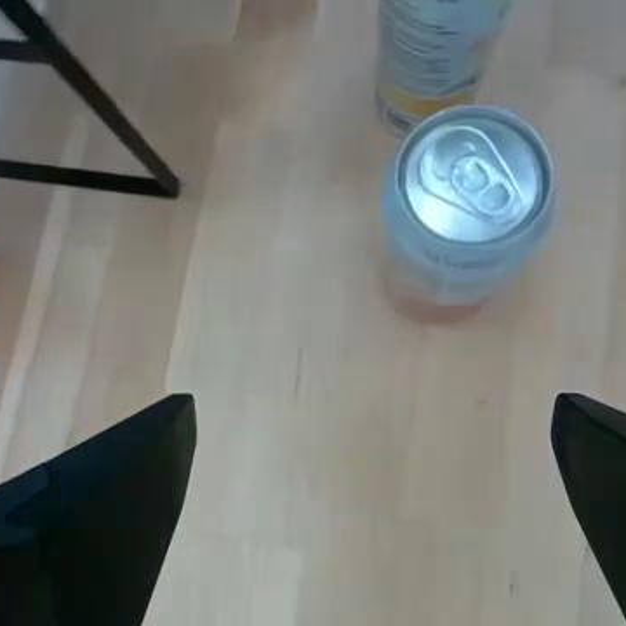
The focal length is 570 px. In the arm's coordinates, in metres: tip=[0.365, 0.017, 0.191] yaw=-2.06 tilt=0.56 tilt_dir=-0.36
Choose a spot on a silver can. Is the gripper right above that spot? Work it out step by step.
Silver can: at (468, 188)
Where the gripper would land: (365, 429)
Gap right in the picture ≈ 0.037 m
Gap up in the picture ≈ 0.081 m
Picture right, in the arm's axes = (cos(yaw), sin(yaw)) = (cos(-2.06), sin(-2.06)) = (-0.470, -0.883)
Picture up, in the arm's axes = (-sin(yaw), cos(yaw)) = (0.883, -0.470)
Move = gap right × picture right + gap up × picture up = 0.037 × (-0.470, -0.883) + 0.081 × (0.883, -0.470) = (0.054, -0.071) m
New position = tip + move = (0.365, 0.017) + (0.054, -0.071) = (0.419, -0.054) m
Length of the move = √(0.054² + (-0.071)²) = 0.089 m
Lined up (within 0.02 m)? 0.089 ≥ 0.02, so no
